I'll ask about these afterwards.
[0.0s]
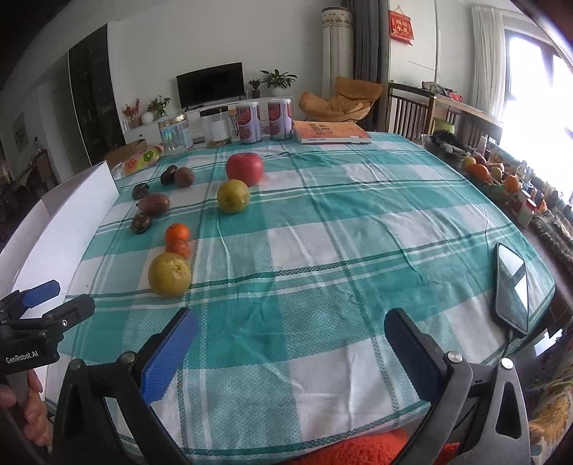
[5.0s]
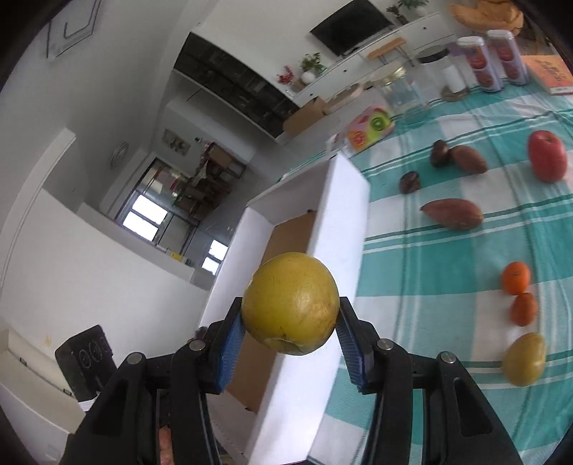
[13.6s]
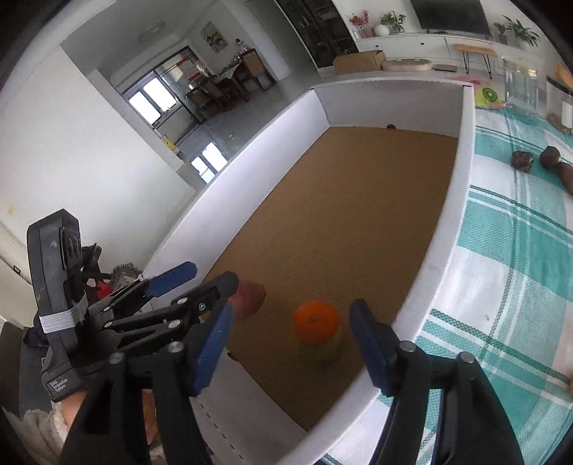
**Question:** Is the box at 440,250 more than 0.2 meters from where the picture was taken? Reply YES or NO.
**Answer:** NO

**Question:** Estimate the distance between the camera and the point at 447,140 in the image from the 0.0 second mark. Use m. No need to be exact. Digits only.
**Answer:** 0.67

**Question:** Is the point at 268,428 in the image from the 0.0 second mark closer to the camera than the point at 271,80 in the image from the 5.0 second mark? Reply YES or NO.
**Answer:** YES

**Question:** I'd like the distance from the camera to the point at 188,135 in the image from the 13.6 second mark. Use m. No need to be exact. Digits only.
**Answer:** 4.12

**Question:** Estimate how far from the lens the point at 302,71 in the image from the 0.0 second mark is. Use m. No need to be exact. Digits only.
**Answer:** 2.22

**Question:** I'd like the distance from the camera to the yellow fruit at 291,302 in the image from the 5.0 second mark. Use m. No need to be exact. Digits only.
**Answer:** 0.09

